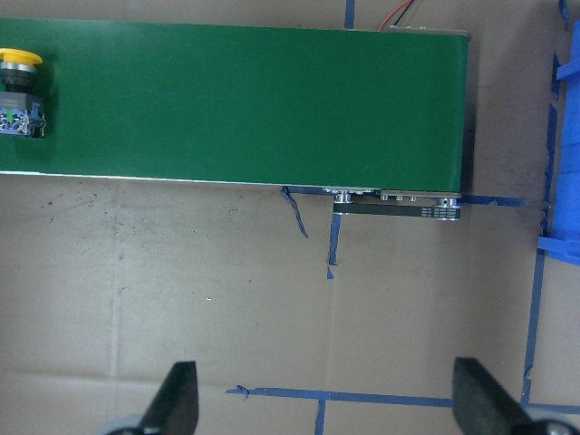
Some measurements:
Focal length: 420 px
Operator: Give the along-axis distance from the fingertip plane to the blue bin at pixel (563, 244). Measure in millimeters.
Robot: 275mm
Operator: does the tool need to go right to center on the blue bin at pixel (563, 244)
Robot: yes
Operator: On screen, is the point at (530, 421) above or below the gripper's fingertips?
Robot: below
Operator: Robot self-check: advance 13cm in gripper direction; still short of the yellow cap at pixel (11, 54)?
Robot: yes
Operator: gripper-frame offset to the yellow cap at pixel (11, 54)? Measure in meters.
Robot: left 0.273m, up 0.182m, forward 0.249m
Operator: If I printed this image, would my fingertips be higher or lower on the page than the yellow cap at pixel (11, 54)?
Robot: lower
